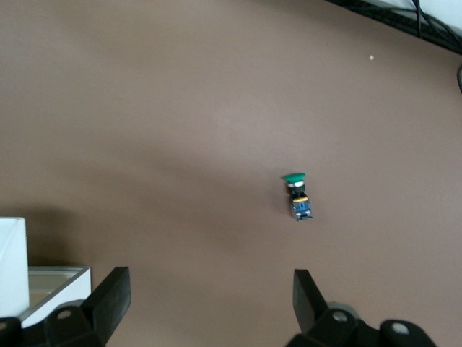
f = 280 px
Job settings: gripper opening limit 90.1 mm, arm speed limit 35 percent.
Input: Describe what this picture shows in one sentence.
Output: A small electronic part with a green round top and a blue end lies on a plain brown surface, with black gripper fingers at the bottom, a white box-like object at the lower left and dark cables at the upper right.
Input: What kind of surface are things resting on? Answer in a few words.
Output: A plain, smooth brown surface
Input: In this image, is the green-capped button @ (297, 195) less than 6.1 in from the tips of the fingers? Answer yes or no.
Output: No.
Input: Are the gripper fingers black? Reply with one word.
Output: Yes
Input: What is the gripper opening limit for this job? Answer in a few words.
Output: 90.1 mm
